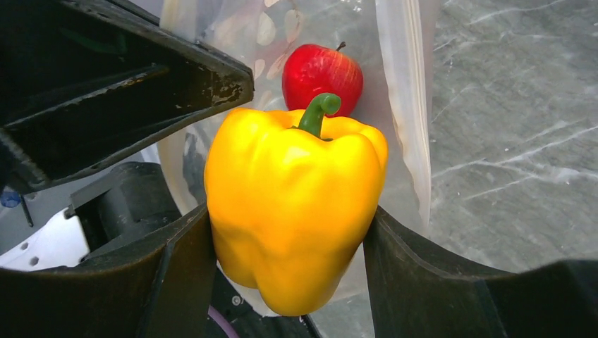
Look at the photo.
Hey, how wide's the yellow bell pepper in centimeters?
Answer: 6.4
nearer the camera? the apple or the yellow bell pepper
Answer: yellow bell pepper
What's the straight distance from the apple at pixel (322, 70) over to the yellow bell pepper at pixel (296, 204) in centimeters?
Answer: 19.3
